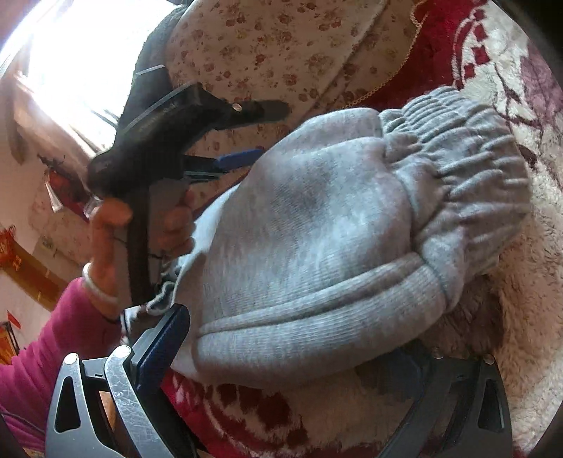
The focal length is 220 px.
Prompt: Depth estimate for the surface at (376, 375), please.
Response: 8.5 cm

Prompt: Compared with the surface at (112, 211), is the surface at (179, 339) farther from the camera?
Response: No

Prompt: What is the Euclidean distance between the surface at (229, 93) and the surface at (376, 375)?
Response: 54.7 cm

Prompt: Is it more than 10 cm from the camera to the surface at (314, 110)?
Response: Yes

Prompt: Does the gap between the lens and the surface at (229, 93) exceed 82 cm?
Response: No

Prompt: Camera distance of the surface at (293, 119)?
Response: 36.9 cm

